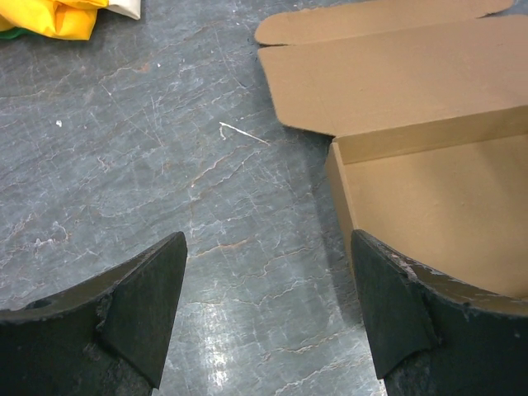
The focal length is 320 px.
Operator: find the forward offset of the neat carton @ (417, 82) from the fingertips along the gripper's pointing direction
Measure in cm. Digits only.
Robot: 25.0
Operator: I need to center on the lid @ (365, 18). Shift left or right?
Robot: right
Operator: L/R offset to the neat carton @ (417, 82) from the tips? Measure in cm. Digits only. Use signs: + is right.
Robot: 17.2
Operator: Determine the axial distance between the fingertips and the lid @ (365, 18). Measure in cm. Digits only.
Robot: 38.8
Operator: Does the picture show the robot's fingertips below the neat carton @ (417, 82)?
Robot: yes
